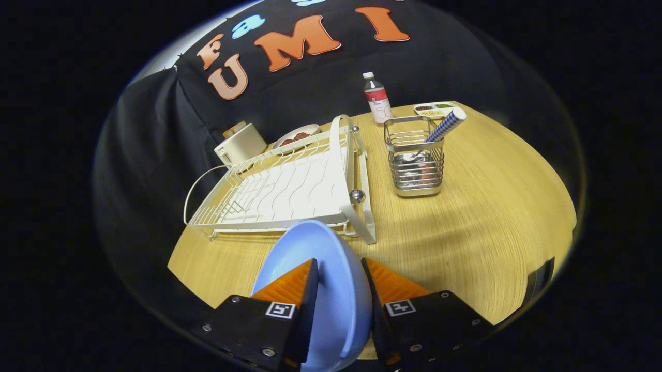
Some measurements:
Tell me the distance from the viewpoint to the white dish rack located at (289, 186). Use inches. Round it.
Its depth is about 14 in.
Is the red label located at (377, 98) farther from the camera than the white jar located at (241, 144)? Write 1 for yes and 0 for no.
0
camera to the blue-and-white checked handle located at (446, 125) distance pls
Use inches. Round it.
4 in, roughly.
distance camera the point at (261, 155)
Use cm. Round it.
Roughly 39 cm.
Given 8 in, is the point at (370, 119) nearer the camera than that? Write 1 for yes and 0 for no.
0
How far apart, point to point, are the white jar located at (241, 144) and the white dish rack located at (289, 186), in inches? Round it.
It's about 14 in.
